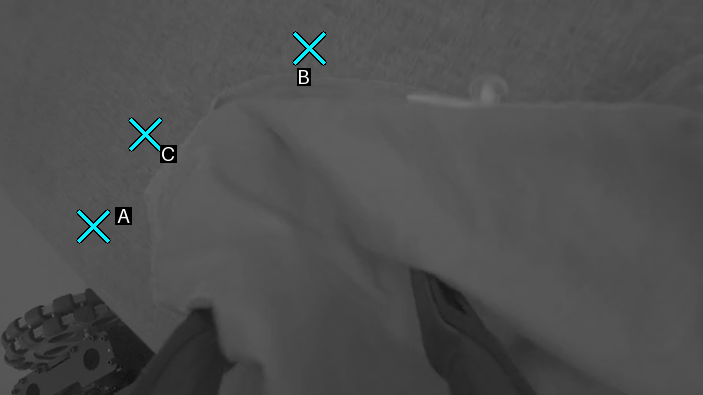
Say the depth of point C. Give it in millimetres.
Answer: The camera is 177 mm from point C.
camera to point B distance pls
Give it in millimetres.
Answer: Approximately 157 mm.
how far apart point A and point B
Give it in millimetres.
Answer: Straight line: 138 mm.
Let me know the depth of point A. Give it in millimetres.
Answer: Around 181 mm.
